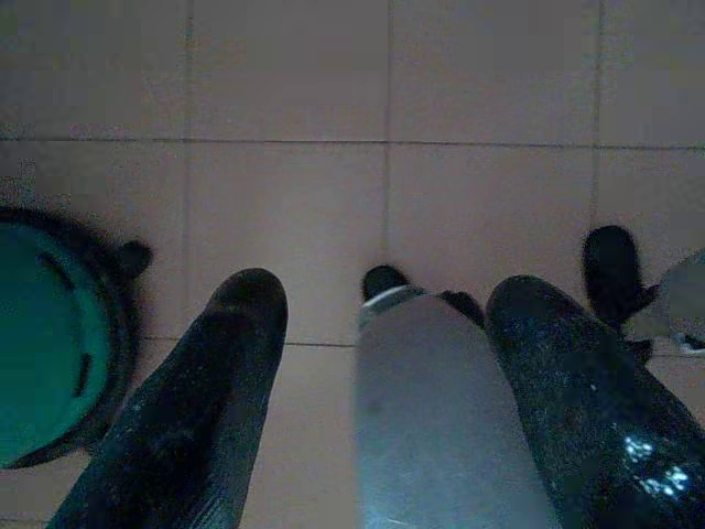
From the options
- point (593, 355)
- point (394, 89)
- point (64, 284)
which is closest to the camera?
point (593, 355)

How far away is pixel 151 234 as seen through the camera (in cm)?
64.1

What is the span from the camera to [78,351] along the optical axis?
539mm

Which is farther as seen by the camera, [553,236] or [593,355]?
[553,236]

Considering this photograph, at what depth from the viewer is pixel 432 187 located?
618 millimetres

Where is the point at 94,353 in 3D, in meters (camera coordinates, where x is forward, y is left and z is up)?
(0.557, 0.327, -0.113)

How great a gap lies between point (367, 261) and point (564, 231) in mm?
275

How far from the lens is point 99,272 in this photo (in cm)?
59.0

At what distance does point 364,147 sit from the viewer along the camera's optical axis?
2.024ft

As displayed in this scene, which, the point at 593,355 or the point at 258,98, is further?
the point at 258,98

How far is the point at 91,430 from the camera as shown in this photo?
592mm

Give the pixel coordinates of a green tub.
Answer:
(44,331)

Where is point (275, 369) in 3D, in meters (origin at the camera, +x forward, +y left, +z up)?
(0.094, 0.017, -0.022)

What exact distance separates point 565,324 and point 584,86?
25.16 inches

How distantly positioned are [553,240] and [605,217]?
0.251 feet

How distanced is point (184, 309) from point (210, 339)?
618 mm

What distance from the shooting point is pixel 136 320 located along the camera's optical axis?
636 millimetres

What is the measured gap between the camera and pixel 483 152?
610 mm
